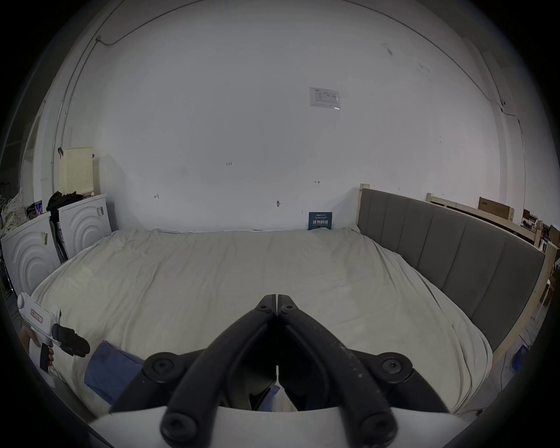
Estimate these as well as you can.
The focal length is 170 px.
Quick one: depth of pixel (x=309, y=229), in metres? 1.220
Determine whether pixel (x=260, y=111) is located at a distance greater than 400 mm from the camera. yes
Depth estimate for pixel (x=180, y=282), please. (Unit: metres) 0.519
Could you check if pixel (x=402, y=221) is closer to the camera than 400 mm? no
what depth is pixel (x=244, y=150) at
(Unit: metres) 1.043
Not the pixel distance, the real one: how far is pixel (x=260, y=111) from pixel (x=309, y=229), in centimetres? 91.9
